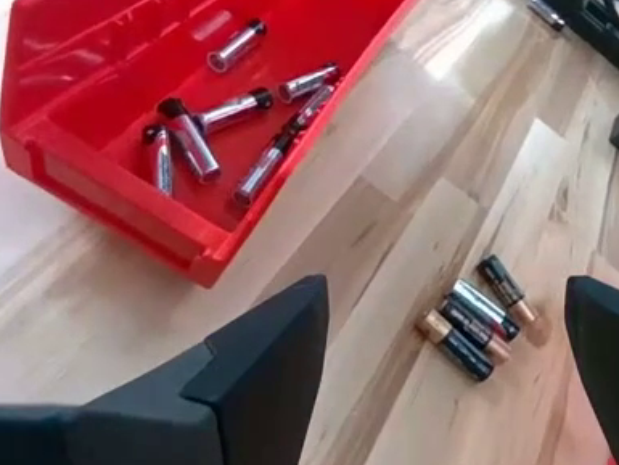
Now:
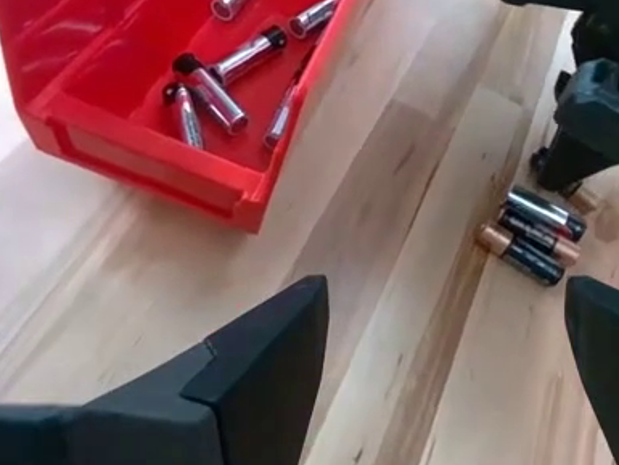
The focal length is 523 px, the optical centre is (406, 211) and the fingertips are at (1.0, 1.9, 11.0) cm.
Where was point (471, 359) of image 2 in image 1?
[394, 441]
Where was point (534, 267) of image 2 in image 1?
[466, 361]
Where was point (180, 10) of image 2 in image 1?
[178, 56]
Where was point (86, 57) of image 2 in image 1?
[79, 89]
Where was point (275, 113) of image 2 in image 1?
[249, 171]
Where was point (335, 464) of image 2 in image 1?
out of view
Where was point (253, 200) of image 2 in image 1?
[215, 257]
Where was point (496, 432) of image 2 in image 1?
out of view
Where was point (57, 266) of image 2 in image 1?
out of view
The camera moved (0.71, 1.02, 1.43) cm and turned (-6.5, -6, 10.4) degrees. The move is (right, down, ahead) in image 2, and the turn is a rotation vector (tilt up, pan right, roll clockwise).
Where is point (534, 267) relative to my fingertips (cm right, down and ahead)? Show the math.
Same point in image 1: (466, 361)
Lens distortion: small
With the camera's turn undone = (466, 361) rotated by (6.5, 6, -10.4) degrees = (541, 283)
Parallax in y = 283 - 267 = 16 px
Pixels from centre = 283 - 211 = 72 px
Depth = (focal length * move down - pixels from centre * move ahead) / parallax = (523 * 1.02 - 72 * 1.43) / 16 = (533.46 - 102.96) / 16 = 430.5 / 16 = 26.9 cm
Right of the camera = (x - centre x) * depth / focal length = (534 - 406) * 26.9 / 523 = 6.6 cm
Down from the camera = (y - centre y) * depth / focal length = (267 - 211) * 26.9 / 523 = 2.9 cm
From the fingertips = (right, down, depth) - fingertips = (6.6, 2.9, 26.9) - (1.0, 1.9, 11.0) = (5.6, 1.0, 15.9) cm
Between the fingers? no
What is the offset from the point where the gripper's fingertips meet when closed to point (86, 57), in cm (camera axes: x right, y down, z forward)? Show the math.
Same point in image 1: (79, 89)
Lens distortion: small
With the camera's turn undone = (79, 89) rotated by (6.5, 6, -10.4) degrees = (122, 89)
Parallax in x = 122 - 86 = 36 px
Pixels from centre = 122 - 406 = -284 px
Depth = (focal length * move right - pixels from centre * move ahead) / parallax = (523 * 0.71 - (-284) * 1.43) / 36 = (371.33 - (-406.12)) / 36 = 777.45 / 36 = 21.6 cm
Right of the camera ~ -13.4 cm
Down from the camera ~ -6.5 cm
From the fingertips = (right, down, depth) - fingertips = (-13.4, -6.5, 21.6) - (1.0, 1.9, 11.0) = (-14.4, -8.4, 10.6) cm
Between the fingers? no
